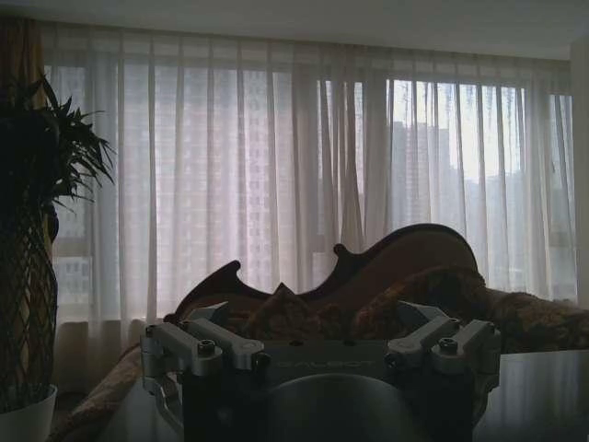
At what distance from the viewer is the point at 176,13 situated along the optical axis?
6.745 feet

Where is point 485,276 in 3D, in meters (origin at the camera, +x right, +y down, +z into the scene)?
(1.406, 0.394, 2.667)

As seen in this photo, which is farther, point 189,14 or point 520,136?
point 520,136

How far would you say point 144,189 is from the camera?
234.6cm

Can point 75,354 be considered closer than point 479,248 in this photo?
Yes

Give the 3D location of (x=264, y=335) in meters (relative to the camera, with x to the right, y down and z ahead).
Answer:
(-0.127, 0.456, 1.470)

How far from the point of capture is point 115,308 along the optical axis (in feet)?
7.595

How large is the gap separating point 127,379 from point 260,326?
1.802 feet

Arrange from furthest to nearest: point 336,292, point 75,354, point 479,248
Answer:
point 479,248 → point 75,354 → point 336,292

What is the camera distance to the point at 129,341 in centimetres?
227.1

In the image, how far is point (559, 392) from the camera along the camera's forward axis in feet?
1.743

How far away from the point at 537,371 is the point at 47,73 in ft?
9.238

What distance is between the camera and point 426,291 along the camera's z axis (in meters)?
1.698

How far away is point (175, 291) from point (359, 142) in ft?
5.361

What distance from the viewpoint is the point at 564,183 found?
112.30 inches

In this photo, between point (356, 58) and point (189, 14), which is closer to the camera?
point (189, 14)

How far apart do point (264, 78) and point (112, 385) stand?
2.076 m

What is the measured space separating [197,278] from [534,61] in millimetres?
3061

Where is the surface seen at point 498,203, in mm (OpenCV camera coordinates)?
(1544, -156, 2743)

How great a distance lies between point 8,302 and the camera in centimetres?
161.8

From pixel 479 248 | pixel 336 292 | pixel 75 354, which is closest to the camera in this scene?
pixel 336 292

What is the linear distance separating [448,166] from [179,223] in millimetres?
1985

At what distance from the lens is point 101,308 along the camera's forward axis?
2302mm
